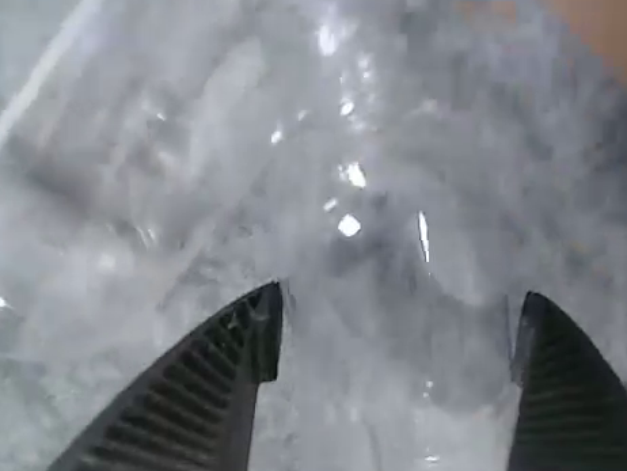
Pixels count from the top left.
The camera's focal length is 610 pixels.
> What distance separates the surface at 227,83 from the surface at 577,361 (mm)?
86 mm
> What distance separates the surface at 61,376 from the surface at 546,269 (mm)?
117 mm
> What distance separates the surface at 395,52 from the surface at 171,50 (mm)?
45 mm
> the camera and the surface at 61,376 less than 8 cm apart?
no
